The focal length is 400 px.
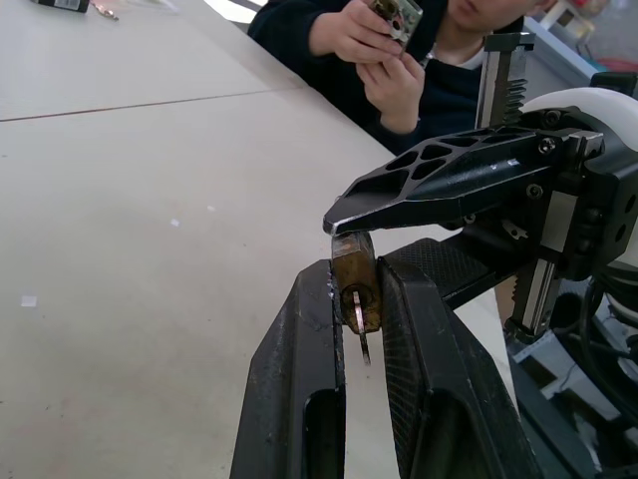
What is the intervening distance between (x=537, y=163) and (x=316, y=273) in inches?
3.09

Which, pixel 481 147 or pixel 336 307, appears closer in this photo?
pixel 336 307

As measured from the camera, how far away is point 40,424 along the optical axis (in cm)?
12.1

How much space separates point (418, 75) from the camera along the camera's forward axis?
20.26 inches

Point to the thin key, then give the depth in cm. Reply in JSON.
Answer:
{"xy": [357, 310], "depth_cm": 9.2}

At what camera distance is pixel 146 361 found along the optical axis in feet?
0.513

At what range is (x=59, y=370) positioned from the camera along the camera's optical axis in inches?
5.31

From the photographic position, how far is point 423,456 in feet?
0.201

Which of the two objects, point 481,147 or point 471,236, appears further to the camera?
point 471,236

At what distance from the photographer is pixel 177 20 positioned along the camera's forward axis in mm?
479

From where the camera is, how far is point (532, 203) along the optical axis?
0.125m

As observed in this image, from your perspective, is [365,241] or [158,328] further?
[158,328]

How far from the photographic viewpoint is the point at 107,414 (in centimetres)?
13.4

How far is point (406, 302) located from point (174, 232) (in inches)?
6.85

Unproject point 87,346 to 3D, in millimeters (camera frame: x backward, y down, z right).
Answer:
(-147, 40, -87)

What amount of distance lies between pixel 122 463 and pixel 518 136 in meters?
0.162

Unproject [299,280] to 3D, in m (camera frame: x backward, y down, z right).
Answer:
(-0.086, 0.009, -0.004)

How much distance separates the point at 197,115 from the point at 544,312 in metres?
0.298
